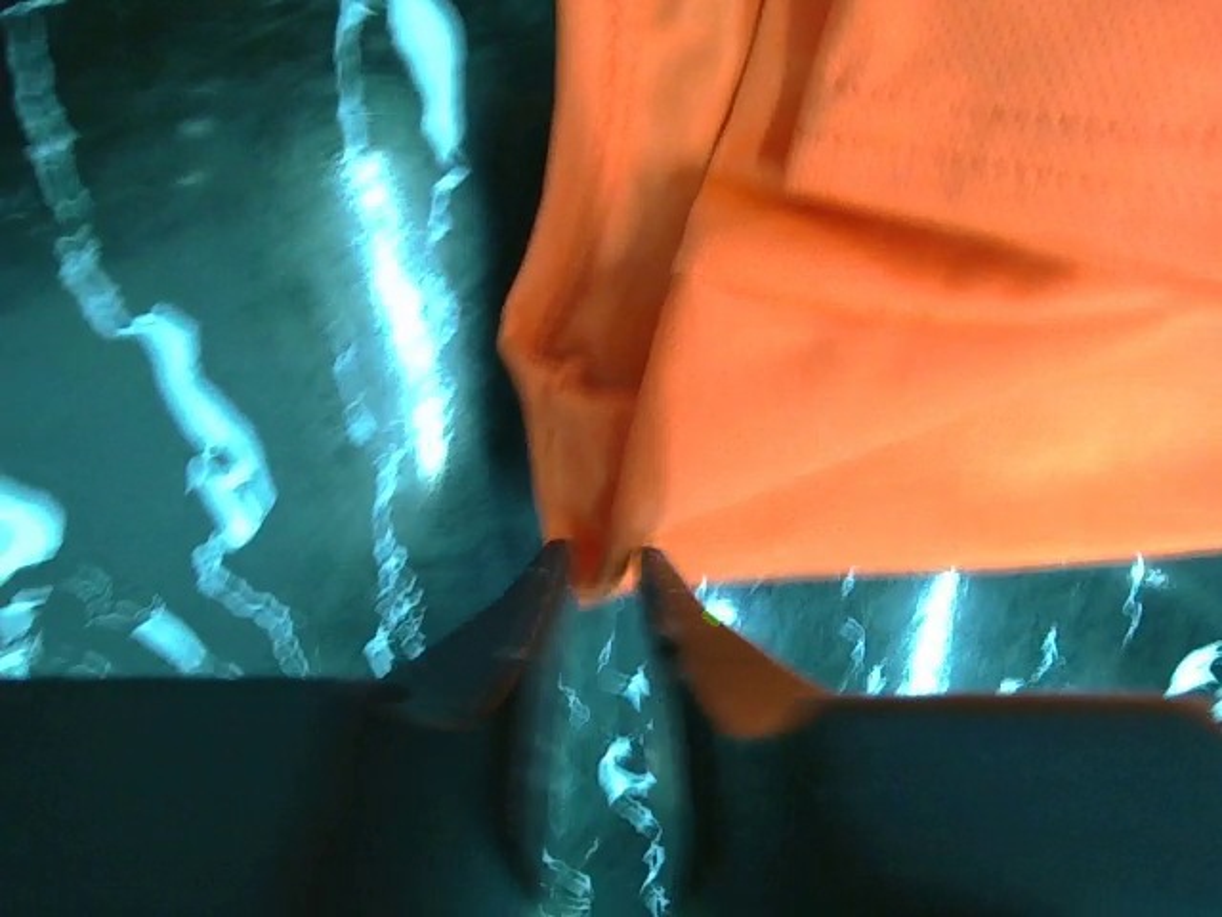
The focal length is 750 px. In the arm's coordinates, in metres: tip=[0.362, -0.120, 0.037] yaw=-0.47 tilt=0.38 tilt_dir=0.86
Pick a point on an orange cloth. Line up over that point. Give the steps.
Orange cloth: pixel (867, 295)
Spot straight below the gripper: (603, 558)
Error right in the picture ≈ 0.044 m
Error up in the picture ≈ 0.055 m
Picture right, in the arm's axes = (cos(yaw), sin(yaw)) = (cos(-0.47), sin(-0.47)) = (0.892, -0.453)
Picture up, in the arm's axes = (-sin(yaw), cos(yaw)) = (0.453, 0.892)
Move = error right × picture right + error up × picture up = 0.044 × (0.892, -0.453) + 0.055 × (0.453, 0.892) = (0.064, 0.029) m
Goal = tip + move = (0.362, -0.120) + (0.064, 0.029) = (0.426, -0.091) m
Distance to move = √(0.064² + 0.029²) = 0.070 m
Lined up before the move (within 0.02 m)? 0.070 ≥ 0.02, so no
